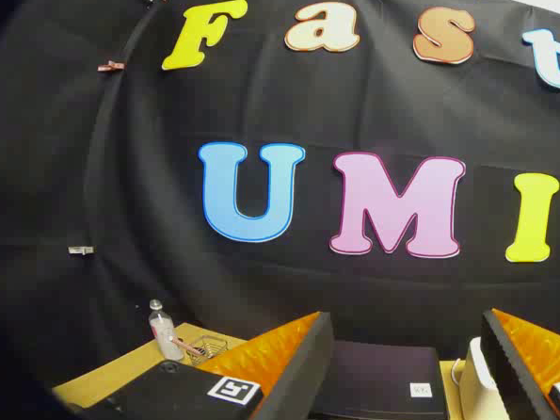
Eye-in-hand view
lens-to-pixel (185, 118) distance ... 95.8 cm
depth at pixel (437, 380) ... 33.6 cm
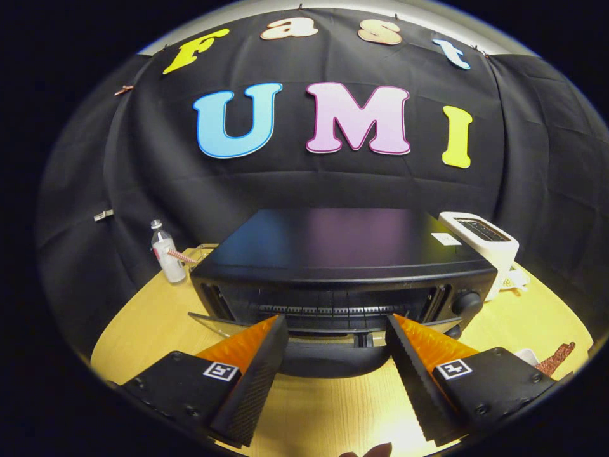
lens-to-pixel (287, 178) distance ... 65.7 cm
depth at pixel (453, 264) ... 16.5 cm
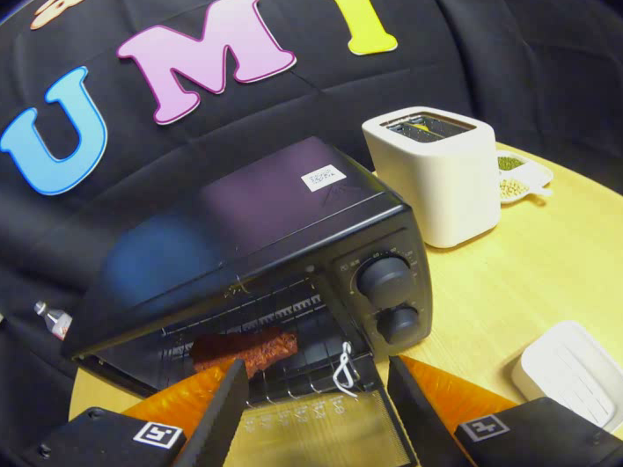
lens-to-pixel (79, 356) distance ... 16.8 cm
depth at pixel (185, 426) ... 7.0 cm
